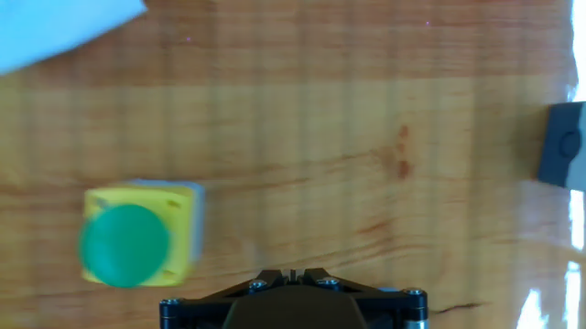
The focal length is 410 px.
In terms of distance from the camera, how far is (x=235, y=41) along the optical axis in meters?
0.367

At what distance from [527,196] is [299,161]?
0.219m

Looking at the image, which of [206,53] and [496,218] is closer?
[206,53]

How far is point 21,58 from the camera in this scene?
301mm

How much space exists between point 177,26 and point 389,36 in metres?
0.188

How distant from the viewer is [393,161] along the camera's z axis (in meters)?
0.385

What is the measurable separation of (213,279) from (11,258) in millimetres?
183

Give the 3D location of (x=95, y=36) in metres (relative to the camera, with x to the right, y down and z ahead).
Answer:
(-0.174, -0.116, 0.360)

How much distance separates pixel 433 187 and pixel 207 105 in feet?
0.729

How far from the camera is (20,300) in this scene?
37.9 centimetres

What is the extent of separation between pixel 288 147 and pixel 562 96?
259 millimetres

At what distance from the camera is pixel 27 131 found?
0.365m

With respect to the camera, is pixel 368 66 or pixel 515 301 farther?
pixel 515 301

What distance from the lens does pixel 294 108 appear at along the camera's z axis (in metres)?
0.375

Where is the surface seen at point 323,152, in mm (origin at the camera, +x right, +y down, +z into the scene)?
(25, -17, 380)

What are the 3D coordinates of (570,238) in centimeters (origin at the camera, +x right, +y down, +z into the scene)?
(26.5, 6.6, 40.0)

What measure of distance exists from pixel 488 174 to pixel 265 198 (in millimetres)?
211

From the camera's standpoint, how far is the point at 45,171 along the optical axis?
36.9 cm

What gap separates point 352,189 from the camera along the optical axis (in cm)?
38.5

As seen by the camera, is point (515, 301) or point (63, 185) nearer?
point (63, 185)

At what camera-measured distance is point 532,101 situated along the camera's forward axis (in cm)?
38.5
